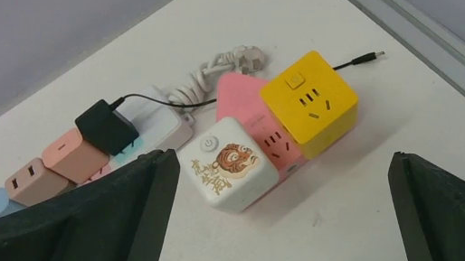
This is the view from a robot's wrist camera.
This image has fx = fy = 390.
Printed on a clear overhead transparency and flipped over, which side of the yellow cube socket located at [310, 97] would the white cube socket located at [227, 167] show up on, left or right?
right

In a mirror-image copy of this picture, where would the white cube socket located at [227, 167] be relative to the yellow cube socket located at [310, 97]: right or left?
right

Cropping away the lower part of the picture bit by bit, which of the white cube socket located at [227, 167] or the yellow cube socket located at [310, 97] is the last to remain?
the yellow cube socket

